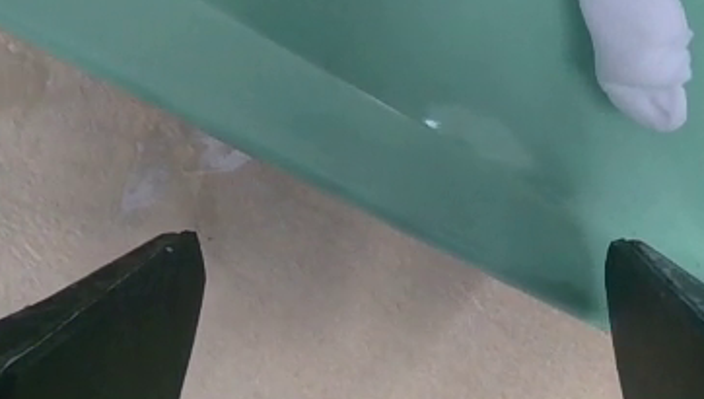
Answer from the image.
Seen from the camera, which is farther off, pixel column 496, row 349 or pixel column 594, row 135?
Answer: pixel column 496, row 349
What is the true 3D distance from pixel column 310, row 43 to pixel column 247, row 61 in centimeters? Leave out the unit.
Answer: 1
How far off is pixel column 601, row 199 from whoever took this picture in centimeters? Leave out the unit.
Answer: 16
From pixel column 345, row 232, how far is pixel column 594, row 135 in centimeters? Leave out the unit.
Answer: 5
Give me the difference in range between pixel column 345, row 232 and pixel column 247, row 61, the first being farther. Answer in centimeters. Leave out the unit.
Answer: 3
Can you tell how far pixel column 310, row 43 is from the camera in centimeters? Leave out the unit.
Answer: 14
